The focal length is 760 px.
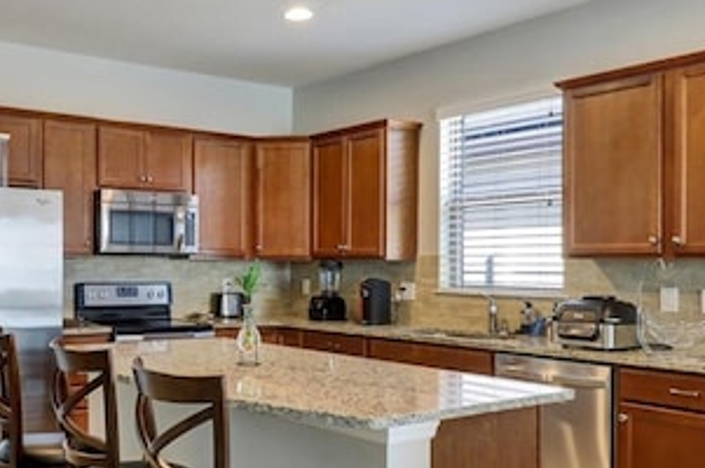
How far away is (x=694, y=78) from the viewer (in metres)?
3.97

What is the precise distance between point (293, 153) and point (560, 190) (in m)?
2.07

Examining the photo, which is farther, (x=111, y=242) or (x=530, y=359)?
(x=111, y=242)

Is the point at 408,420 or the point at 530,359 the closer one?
the point at 408,420

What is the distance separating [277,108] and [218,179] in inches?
44.1

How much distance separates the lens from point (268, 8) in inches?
179

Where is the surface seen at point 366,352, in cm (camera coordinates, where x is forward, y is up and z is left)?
(501, -77, -7)

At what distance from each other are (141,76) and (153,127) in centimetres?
58

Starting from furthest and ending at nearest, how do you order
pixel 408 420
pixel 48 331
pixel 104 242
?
pixel 104 242
pixel 48 331
pixel 408 420

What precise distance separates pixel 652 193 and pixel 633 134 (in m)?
0.31

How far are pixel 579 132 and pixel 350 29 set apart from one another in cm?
157

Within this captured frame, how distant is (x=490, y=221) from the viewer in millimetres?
5240

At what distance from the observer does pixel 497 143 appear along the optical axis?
17.2 ft

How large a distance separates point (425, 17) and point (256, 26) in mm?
1033

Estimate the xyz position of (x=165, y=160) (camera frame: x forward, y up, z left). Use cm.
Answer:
(546, 55, 138)

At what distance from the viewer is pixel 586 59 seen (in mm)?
4762

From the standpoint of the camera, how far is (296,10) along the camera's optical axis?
4.62 metres

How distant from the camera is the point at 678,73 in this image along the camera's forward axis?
4.02 meters

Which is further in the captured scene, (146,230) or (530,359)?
(146,230)

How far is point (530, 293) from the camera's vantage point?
495 centimetres

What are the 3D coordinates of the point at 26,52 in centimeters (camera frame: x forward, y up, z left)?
(506, 128, 228)

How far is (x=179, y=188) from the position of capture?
5.53 metres

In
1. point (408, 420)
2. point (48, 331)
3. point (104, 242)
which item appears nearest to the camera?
point (408, 420)
